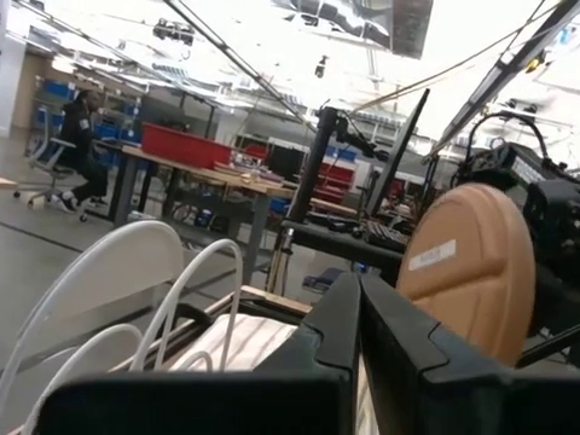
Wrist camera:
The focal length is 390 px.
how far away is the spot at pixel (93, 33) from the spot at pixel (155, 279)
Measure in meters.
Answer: Just about 6.04 metres.
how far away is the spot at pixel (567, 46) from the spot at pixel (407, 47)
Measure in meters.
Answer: Just about 1.47 metres.
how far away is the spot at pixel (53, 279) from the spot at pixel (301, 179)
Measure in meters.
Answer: Just about 2.34 metres.
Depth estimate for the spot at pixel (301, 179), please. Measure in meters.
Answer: 1.25 metres from the camera.
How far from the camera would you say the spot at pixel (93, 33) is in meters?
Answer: It's 5.29 metres away.
